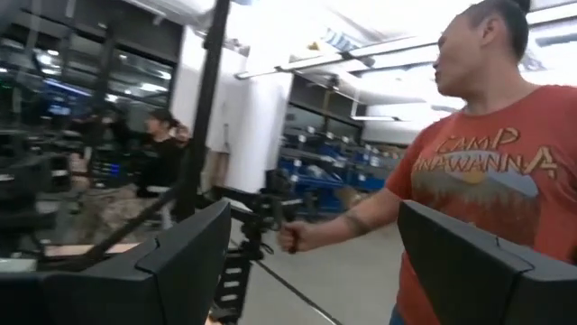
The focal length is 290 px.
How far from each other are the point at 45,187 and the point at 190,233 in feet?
2.006

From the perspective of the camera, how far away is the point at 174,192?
80.5 cm

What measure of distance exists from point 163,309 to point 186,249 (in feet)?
0.045

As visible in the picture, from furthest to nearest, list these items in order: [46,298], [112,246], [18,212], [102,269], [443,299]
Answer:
[112,246]
[18,212]
[443,299]
[102,269]
[46,298]

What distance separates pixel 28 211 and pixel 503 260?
68.9cm

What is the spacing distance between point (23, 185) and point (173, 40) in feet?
9.097

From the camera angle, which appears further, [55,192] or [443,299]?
[55,192]

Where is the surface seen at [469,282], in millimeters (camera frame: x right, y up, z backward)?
(44, -28, -71)

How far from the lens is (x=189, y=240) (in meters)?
0.073

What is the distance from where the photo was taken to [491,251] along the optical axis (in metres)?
0.067

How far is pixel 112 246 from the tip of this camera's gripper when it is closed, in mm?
839

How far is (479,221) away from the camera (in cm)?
50.1

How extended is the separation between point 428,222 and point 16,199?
67.6 centimetres

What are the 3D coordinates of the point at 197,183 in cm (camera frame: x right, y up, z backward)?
(-25.6, -4.6, -80.6)

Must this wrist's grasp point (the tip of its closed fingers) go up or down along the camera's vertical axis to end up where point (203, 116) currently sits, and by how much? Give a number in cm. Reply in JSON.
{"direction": "up", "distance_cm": 15.6}

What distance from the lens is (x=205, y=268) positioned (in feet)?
0.272

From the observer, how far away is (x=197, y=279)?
78 mm

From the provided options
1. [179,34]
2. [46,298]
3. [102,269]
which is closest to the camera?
[46,298]

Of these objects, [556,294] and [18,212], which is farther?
[18,212]

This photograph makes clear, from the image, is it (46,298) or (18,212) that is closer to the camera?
(46,298)

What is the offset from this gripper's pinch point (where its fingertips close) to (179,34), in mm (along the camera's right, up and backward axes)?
(-1114, 1335, -2779)

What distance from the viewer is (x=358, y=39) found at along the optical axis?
8.203 feet

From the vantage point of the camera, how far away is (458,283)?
75mm

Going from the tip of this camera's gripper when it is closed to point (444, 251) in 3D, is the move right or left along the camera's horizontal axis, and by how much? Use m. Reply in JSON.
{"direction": "right", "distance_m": 0.033}

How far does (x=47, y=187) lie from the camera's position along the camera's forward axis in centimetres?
52.5

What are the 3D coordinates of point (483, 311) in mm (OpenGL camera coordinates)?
(45, -33, -67)
